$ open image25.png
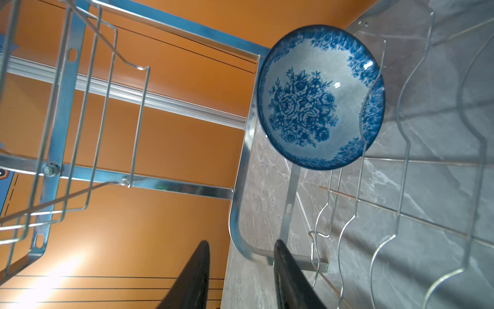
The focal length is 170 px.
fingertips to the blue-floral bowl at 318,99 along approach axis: 13.3 cm
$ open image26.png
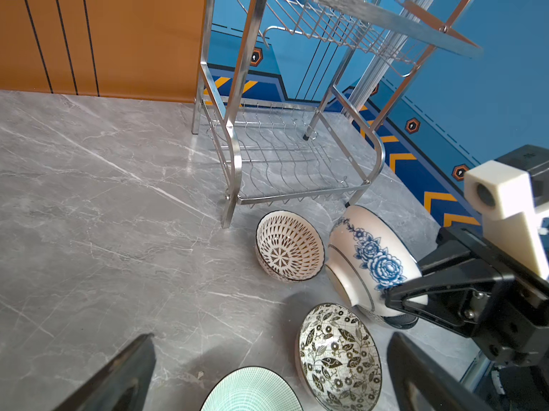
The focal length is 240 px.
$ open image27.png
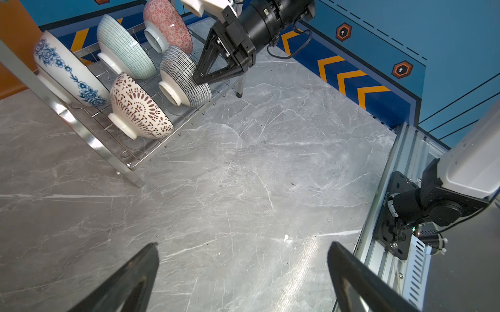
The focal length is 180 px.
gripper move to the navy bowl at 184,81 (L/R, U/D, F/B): left by 10.0 cm; up by 5.7 cm; forward by 24.8 cm
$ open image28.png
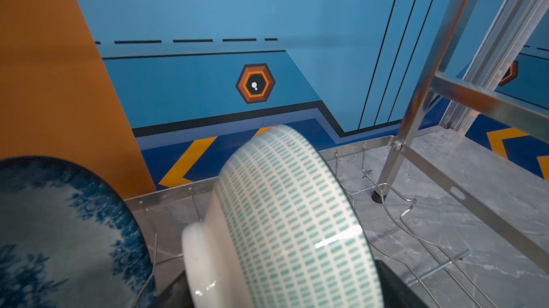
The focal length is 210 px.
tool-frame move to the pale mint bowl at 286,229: left by 0.1 cm; up by 4.1 cm; back by 1.6 cm
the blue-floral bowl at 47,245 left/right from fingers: left by 12.7 cm
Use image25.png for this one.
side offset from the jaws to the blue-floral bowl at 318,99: right by 8.3 cm
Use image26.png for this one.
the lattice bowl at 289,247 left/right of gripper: right
